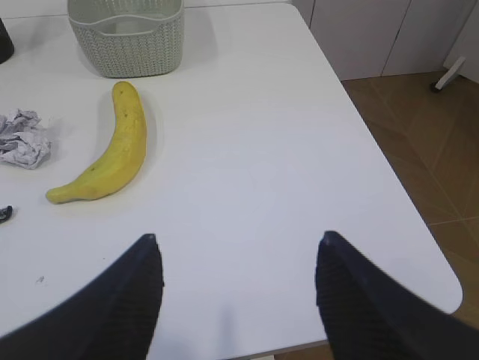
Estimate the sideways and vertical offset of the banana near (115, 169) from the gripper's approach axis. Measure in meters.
left: 0.123 m, down: 0.090 m
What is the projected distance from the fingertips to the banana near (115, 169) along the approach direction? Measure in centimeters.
25.4 cm
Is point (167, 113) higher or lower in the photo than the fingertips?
higher
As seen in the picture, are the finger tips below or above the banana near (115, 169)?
below
